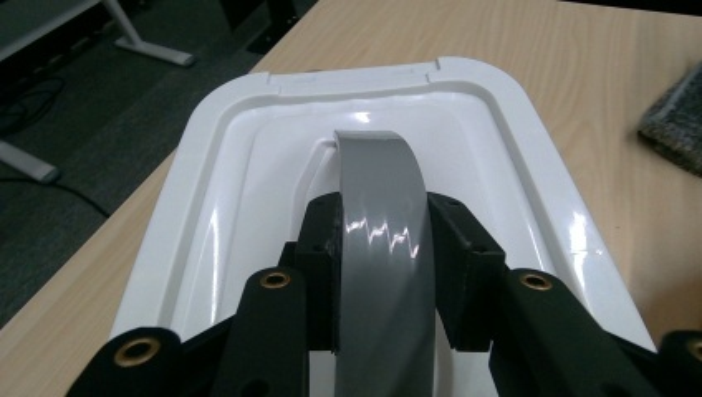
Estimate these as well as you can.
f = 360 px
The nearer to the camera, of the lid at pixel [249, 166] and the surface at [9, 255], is the lid at pixel [249, 166].
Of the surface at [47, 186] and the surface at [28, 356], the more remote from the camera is the surface at [47, 186].
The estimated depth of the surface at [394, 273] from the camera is 8.6cm.
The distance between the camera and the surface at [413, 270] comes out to 8.7cm.
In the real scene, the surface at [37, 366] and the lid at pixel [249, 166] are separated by 21.6cm, point to point.
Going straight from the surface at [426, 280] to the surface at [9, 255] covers 155.6cm.
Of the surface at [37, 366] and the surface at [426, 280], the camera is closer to the surface at [426, 280].
